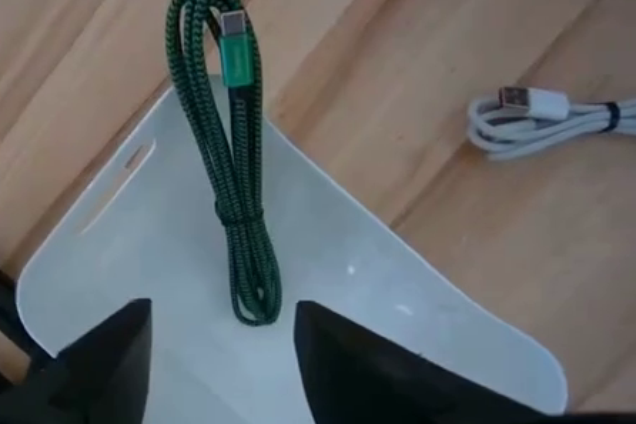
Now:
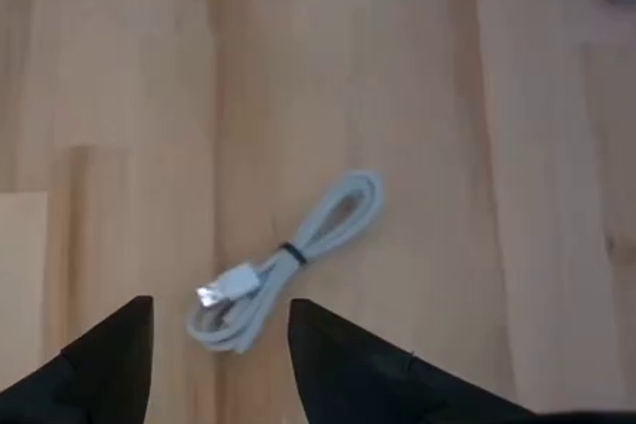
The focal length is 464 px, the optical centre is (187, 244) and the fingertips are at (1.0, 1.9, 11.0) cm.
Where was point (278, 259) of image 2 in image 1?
[596, 110]
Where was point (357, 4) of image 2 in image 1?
out of view
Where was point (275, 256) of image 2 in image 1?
[595, 106]
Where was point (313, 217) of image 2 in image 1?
out of view
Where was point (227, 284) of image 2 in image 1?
[535, 101]
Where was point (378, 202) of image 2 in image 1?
out of view
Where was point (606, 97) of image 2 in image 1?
out of view
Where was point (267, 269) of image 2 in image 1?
[581, 112]
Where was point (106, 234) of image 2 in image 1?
out of view
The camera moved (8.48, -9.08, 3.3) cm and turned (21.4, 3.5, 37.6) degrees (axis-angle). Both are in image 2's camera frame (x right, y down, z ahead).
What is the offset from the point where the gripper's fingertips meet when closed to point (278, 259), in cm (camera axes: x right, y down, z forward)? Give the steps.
Same point in image 1: (596, 110)
Lens distortion: small
Corrected for the turn = (596, 110) rotated by (-21.4, -3.5, -37.6) degrees = (418, 99)
Parallax in y = 99 - 259 = -160 px
Pixels from centre = 99 - 244 = -145 px
Depth = (focal length · move down - pixels from centre · move ahead) / parallax = (464 · (-9.08) - (-145) · 3.3) / (-160) = (-4213.12 - (-478.5)) / (-160) = -3734.62 / (-160) = 23.3 cm
Right of the camera = (x - centre x) · depth / focal length = (278 - 187) · 23.3 / 464 = 4.6 cm
Down from the camera = (y - centre y) · depth / focal length = (259 - 244) · 23.3 / 464 = 0.8 cm
Offset = (right, down, depth) - fingertips = (4.6, 0.8, 23.3) - (1.0, 1.9, 11.0) = (3.6, -1.1, 12.3) cm
Would closing now pinch that exact spot? no
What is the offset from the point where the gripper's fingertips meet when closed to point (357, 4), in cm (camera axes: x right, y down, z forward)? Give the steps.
Same point in image 1: out of view, so can't triangulate
Depth by eye ≈ 25.6 cm
Right of the camera ≈ 9.5 cm
Down from the camera ≈ -13.4 cm
Offset = (right, down, depth) - fingertips = (9.5, -13.4, 25.6) - (1.0, 1.9, 11.0) = (8.5, -15.3, 14.6) cm
Would closing now pinch that exact spot? no
